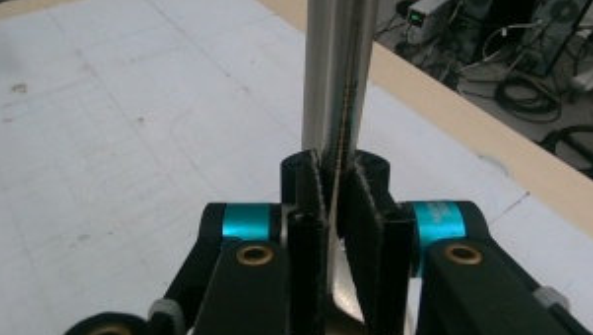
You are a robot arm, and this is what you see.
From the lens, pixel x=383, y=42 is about 1.85 metres away.
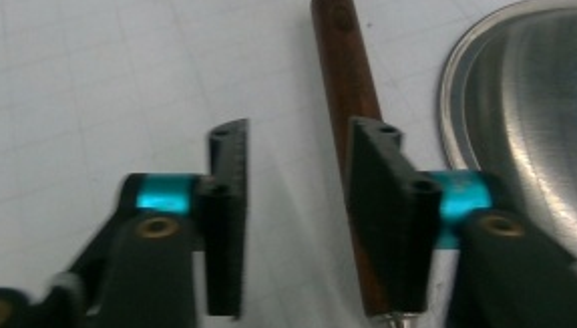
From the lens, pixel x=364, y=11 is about 0.19 metres away.
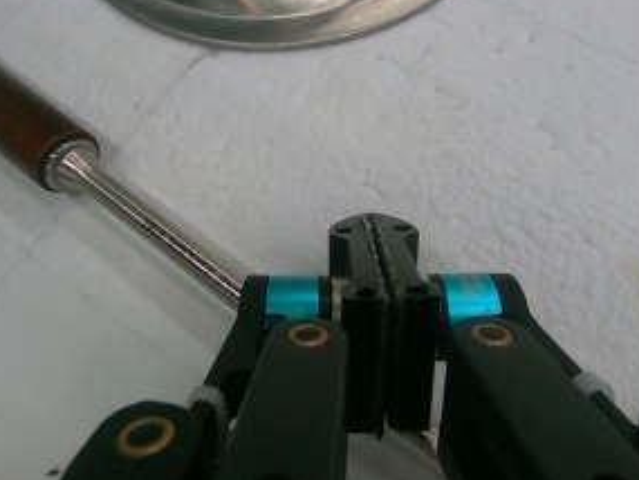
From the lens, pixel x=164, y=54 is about 0.14 metres away.
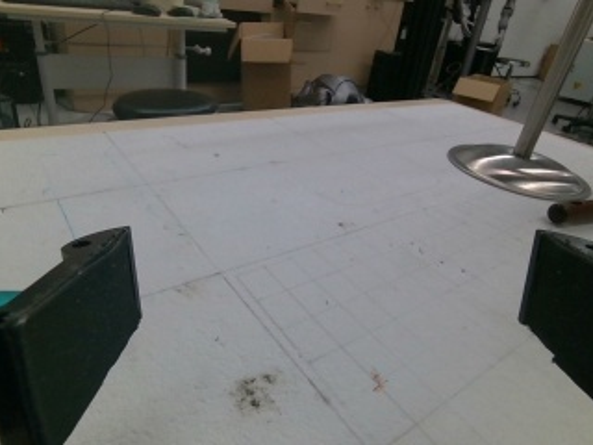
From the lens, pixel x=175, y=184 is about 0.33 metres away.
